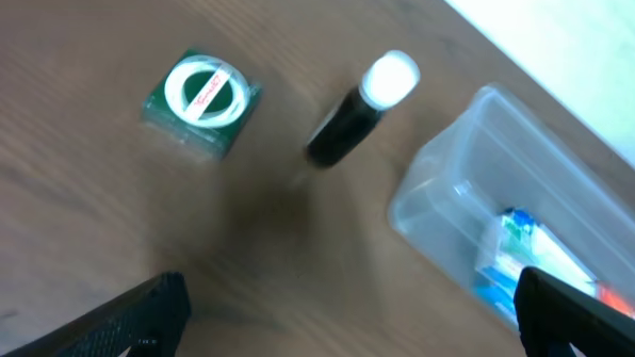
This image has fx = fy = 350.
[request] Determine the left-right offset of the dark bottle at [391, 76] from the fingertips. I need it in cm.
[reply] Looks like 3.2 cm to the right.
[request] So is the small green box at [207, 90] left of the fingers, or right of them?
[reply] Left, that's it.
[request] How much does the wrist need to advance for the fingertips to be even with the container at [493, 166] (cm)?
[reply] Roughly 25.3 cm ahead of the tips.
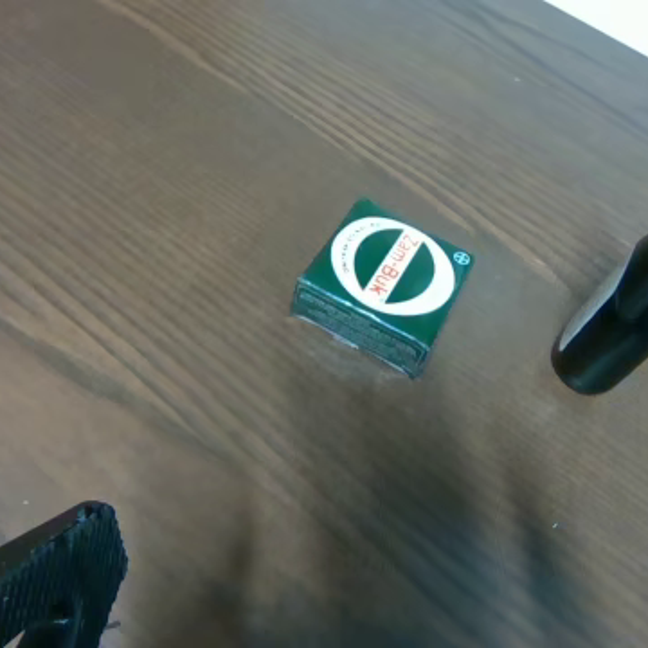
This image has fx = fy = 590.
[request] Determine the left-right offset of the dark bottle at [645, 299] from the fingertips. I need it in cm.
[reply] Looks like 10.4 cm to the right.
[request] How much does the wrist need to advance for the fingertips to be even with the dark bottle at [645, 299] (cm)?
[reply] Roughly 14.4 cm ahead of the tips.
